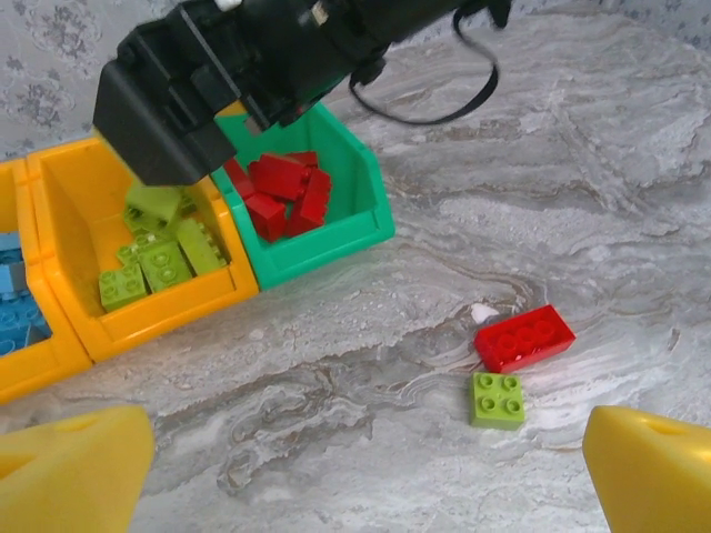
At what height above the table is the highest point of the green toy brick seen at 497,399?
approximately 0.023 m
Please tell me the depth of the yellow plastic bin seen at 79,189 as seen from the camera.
approximately 0.374 m
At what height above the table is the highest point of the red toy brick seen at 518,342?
approximately 0.023 m
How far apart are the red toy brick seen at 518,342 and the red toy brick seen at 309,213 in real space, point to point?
approximately 0.194 m
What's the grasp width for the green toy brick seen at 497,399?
approximately 0.032 m
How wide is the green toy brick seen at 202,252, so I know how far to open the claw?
approximately 0.024 m
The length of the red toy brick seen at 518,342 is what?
approximately 0.068 m
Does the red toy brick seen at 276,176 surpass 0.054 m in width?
no
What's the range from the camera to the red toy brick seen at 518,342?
approximately 0.311 m
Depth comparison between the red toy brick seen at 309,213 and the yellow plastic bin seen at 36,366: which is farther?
the red toy brick
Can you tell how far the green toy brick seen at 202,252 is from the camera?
approximately 0.339 m
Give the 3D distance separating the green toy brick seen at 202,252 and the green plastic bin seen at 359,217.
approximately 0.126 m
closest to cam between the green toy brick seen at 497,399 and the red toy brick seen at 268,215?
the green toy brick
